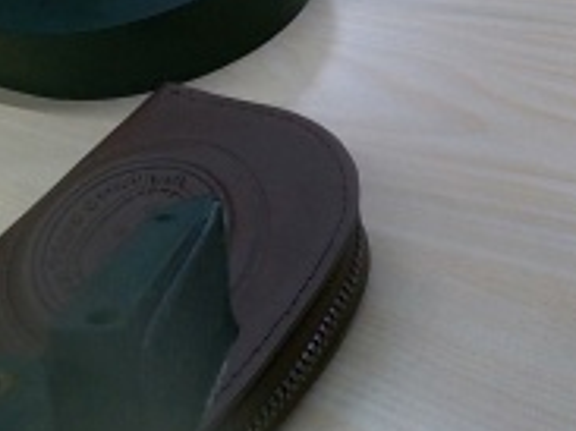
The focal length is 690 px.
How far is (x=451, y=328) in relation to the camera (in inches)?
6.67

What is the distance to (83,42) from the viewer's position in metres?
0.241

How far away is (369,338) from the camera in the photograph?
0.173 meters

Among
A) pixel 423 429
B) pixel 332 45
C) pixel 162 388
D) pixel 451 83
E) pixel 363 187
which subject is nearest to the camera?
pixel 162 388

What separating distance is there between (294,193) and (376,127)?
0.067 m

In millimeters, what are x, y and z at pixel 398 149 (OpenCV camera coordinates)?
(35, -21, 214)

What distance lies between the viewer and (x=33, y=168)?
243 mm

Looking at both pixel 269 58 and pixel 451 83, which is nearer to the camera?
pixel 451 83

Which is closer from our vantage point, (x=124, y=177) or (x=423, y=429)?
(x=423, y=429)

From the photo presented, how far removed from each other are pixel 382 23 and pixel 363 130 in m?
0.060

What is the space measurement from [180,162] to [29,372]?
0.115m

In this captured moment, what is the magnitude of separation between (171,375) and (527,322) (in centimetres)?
11.2

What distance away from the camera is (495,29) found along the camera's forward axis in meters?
0.243

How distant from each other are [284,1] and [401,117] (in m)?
0.075

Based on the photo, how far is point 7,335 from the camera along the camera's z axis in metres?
0.156

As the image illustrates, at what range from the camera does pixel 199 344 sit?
90 mm

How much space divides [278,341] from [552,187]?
9.8 centimetres

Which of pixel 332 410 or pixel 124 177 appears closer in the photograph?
pixel 332 410

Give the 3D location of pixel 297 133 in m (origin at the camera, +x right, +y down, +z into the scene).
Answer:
(0.003, -0.021, 0.179)

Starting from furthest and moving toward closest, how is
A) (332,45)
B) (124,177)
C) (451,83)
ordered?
(332,45) → (451,83) → (124,177)

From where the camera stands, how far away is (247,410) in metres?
0.145

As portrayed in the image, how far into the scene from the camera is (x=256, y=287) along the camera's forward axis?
15.3 cm

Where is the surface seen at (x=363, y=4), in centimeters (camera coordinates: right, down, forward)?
(3.1, -8.4, 27.0)
